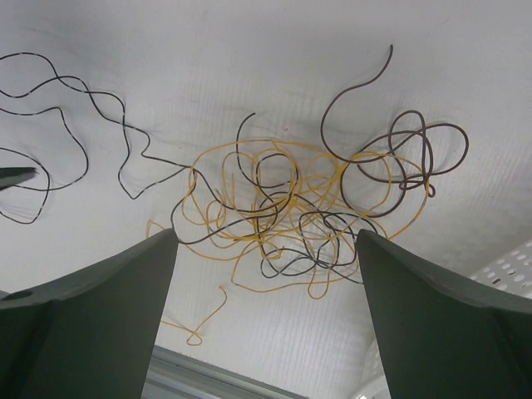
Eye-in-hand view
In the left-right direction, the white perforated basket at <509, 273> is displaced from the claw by 0.16 m to the right.
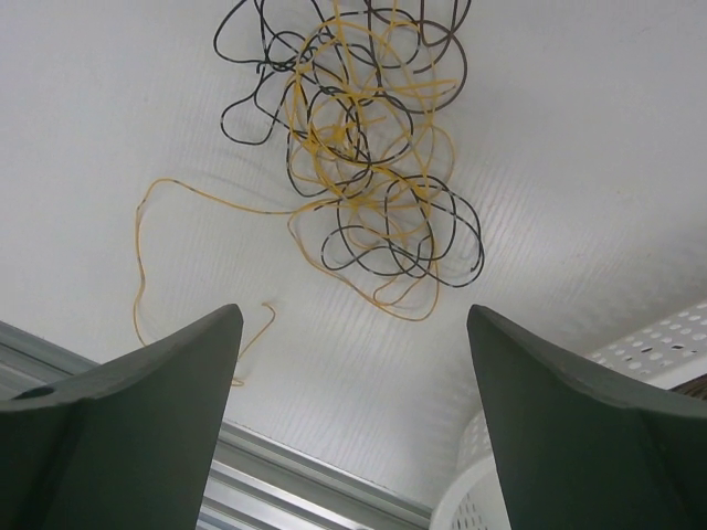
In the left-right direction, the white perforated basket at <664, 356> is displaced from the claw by 0.16 m to the right.
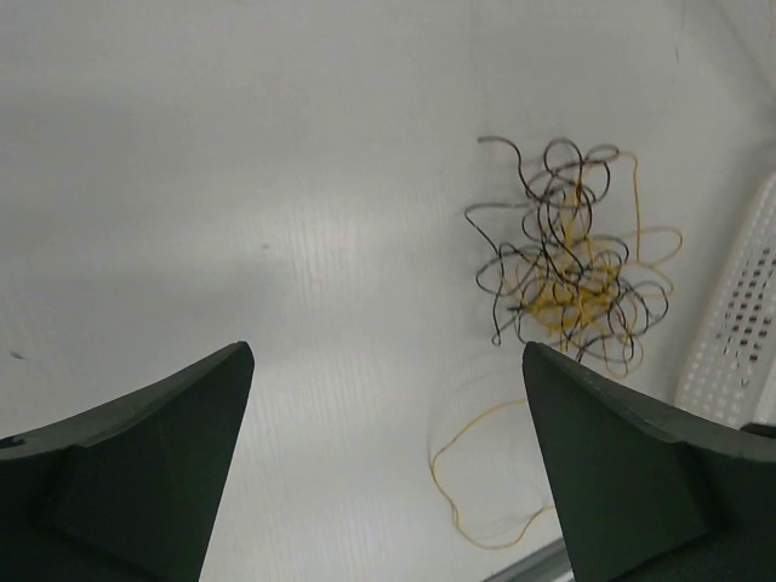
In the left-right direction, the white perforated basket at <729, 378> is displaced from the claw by 0.32 m to the right.
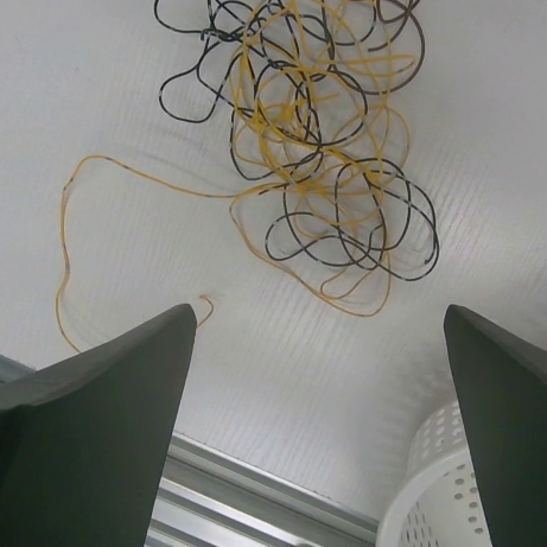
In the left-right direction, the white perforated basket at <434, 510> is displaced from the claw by 0.08 m to the right.
